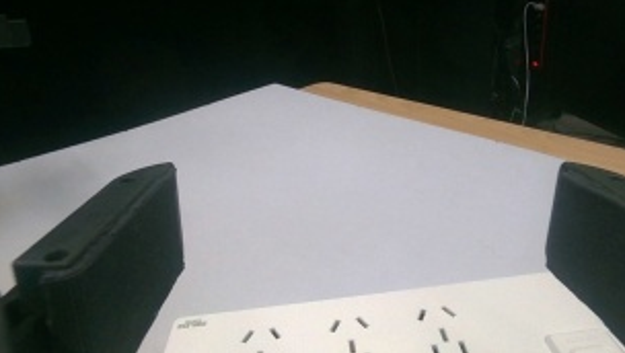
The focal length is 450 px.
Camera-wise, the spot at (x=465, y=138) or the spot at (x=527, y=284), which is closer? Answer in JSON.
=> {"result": "spot at (x=527, y=284)"}
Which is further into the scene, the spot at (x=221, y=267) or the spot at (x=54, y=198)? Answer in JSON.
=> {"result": "spot at (x=54, y=198)"}
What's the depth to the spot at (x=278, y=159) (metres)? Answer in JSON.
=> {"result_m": 0.468}
